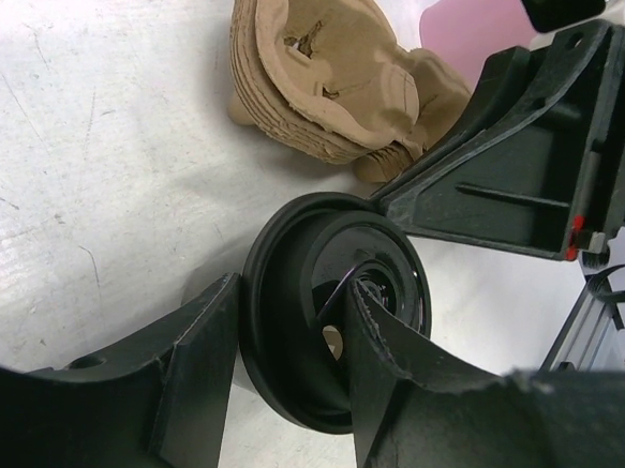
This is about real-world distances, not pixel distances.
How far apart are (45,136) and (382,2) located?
0.303 m

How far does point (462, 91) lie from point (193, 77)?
19.5 cm

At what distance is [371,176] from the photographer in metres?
0.304

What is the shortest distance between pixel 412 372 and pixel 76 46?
0.218m

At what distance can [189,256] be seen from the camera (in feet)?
0.727

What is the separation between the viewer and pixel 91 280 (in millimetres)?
190

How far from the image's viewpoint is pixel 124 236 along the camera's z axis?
20.2cm

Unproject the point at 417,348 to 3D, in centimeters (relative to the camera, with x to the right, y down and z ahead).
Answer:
(2.1, 2.3, 8.5)

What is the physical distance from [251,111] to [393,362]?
162 mm

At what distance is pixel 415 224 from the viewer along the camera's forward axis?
0.572 feet

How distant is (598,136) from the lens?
0.570 ft

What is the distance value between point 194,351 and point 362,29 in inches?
9.10

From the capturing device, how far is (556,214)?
0.181 m

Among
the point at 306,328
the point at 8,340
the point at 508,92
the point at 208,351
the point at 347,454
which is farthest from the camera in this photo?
the point at 347,454

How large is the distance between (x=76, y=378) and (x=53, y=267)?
0.148m

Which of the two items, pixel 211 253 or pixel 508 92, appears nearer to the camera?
pixel 508 92

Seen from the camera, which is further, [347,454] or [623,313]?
[623,313]

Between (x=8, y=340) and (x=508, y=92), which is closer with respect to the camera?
(x=8, y=340)

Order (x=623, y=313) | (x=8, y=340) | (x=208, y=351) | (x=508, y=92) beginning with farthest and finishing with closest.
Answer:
(x=623, y=313) > (x=508, y=92) > (x=8, y=340) > (x=208, y=351)

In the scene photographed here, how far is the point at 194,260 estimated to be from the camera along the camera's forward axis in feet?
0.733

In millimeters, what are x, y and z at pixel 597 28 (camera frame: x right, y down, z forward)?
(113, -81, 168)

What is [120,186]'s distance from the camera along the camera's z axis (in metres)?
0.205

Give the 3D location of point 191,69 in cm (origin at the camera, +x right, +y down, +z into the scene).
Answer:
(-7.0, -9.5, 24.0)
